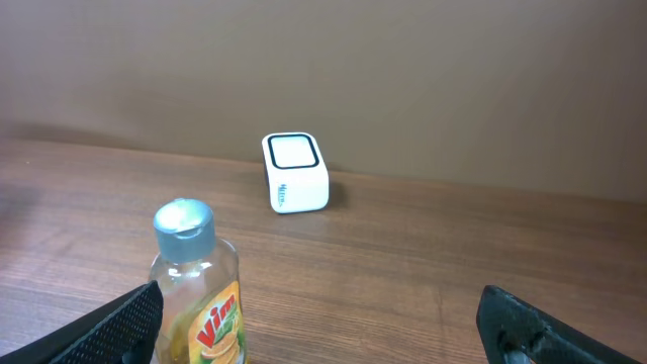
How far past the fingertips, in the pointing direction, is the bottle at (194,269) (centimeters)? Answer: In the pointing direction, the distance still to close between the jaws and the bottle at (194,269) is 7.6cm.
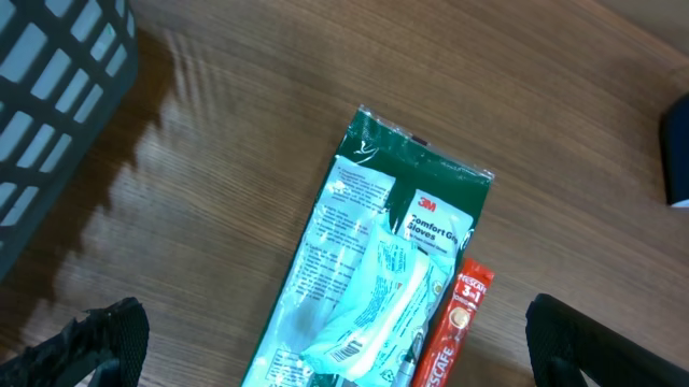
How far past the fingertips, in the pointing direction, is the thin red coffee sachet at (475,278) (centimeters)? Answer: In the pointing direction, the distance still to close between the jaws and the thin red coffee sachet at (475,278) is 17.3cm.
